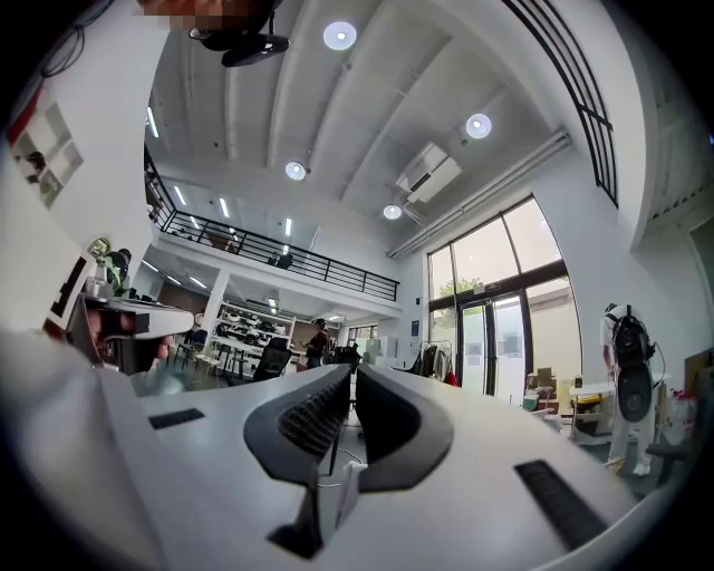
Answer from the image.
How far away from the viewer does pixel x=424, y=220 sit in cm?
528
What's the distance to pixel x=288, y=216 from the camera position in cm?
557
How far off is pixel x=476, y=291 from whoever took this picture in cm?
359
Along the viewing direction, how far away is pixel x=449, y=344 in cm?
367
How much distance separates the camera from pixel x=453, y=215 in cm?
411
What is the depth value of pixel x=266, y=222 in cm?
680
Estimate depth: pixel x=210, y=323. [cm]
337
